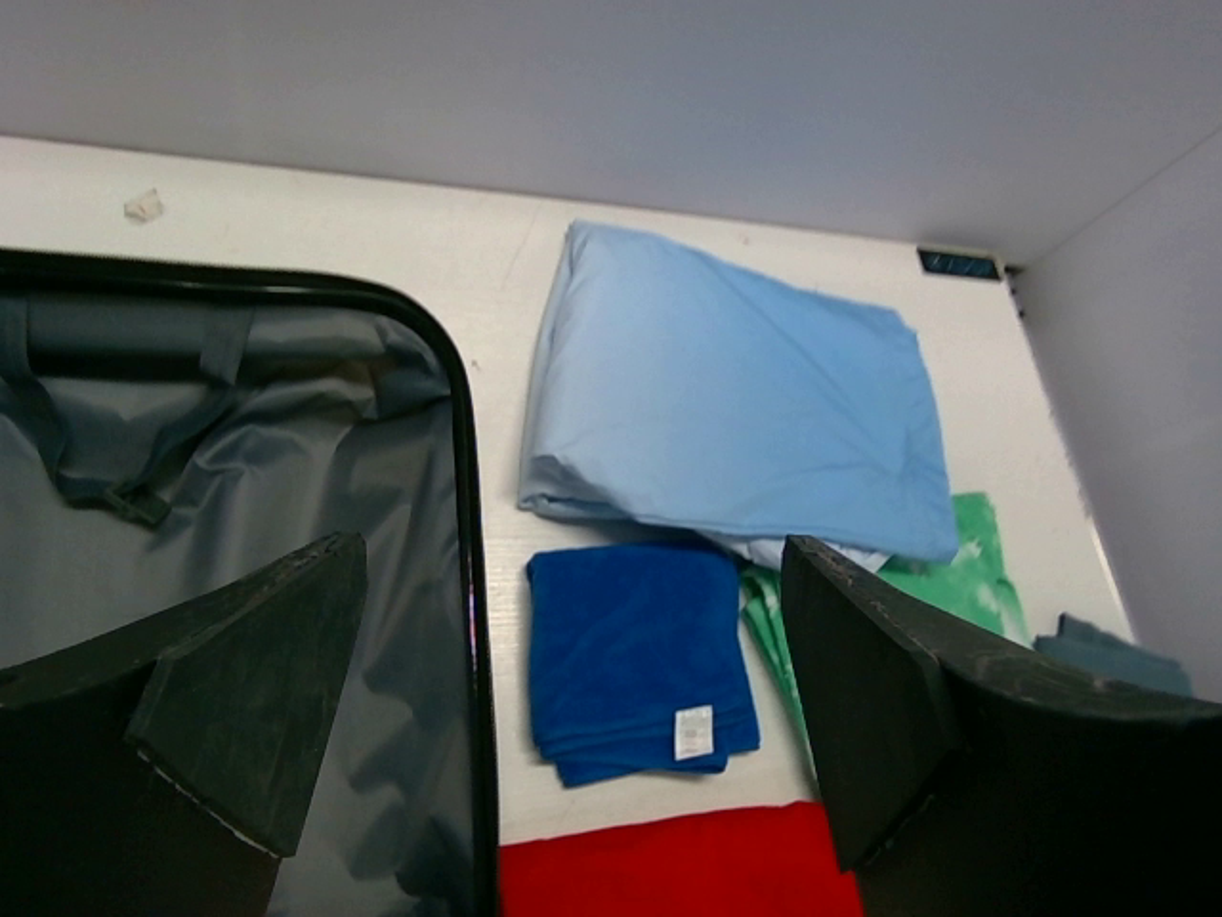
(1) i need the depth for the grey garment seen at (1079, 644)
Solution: 644 millimeters
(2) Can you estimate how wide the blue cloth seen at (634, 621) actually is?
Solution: 150 millimeters
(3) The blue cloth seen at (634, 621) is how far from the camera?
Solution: 512 millimeters
